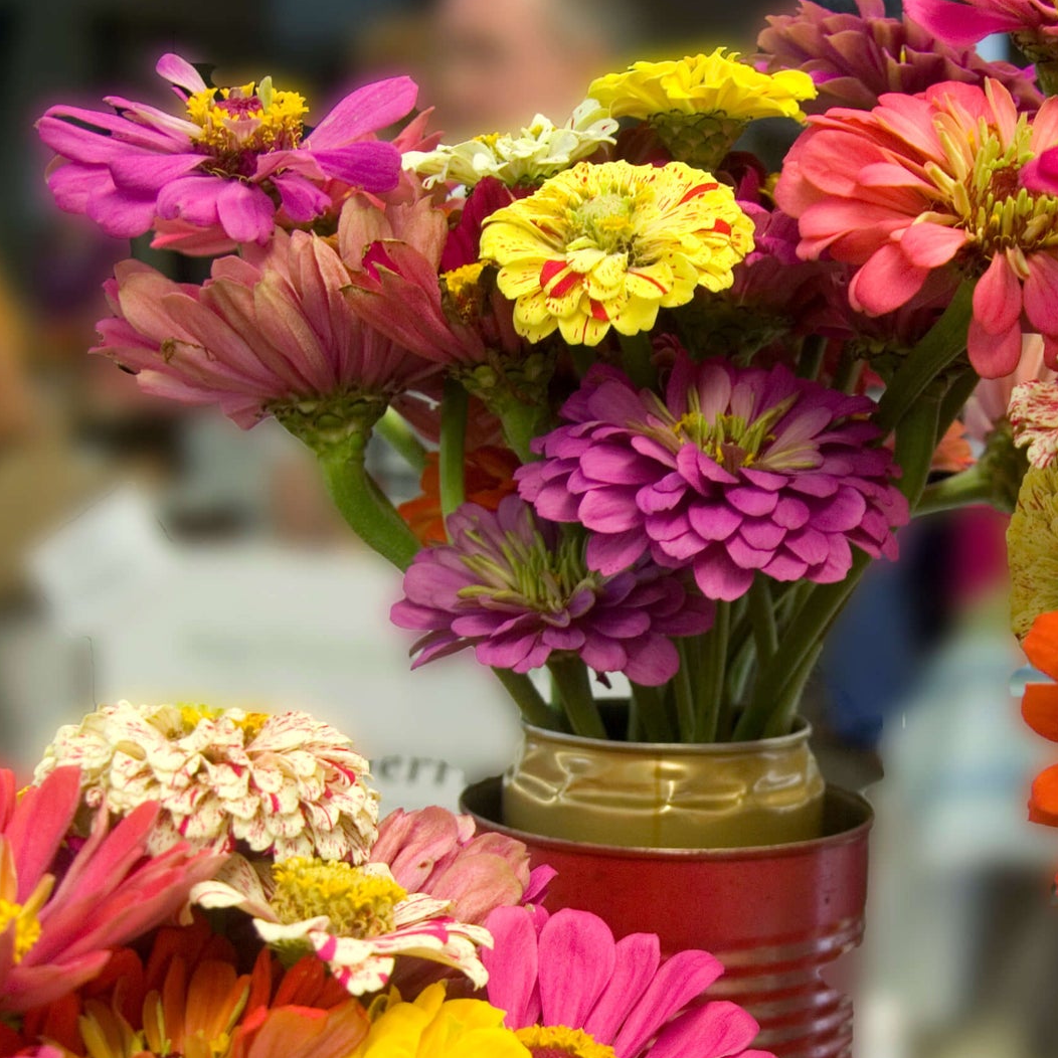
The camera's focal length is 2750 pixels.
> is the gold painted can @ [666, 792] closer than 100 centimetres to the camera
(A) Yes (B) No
(A)
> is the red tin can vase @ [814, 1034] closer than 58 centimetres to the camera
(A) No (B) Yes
(A)
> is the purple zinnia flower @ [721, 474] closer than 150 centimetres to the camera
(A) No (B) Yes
(B)
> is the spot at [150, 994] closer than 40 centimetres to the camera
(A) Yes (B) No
(B)
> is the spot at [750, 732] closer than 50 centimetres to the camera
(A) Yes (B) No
(B)
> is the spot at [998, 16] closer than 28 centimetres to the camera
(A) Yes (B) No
(B)
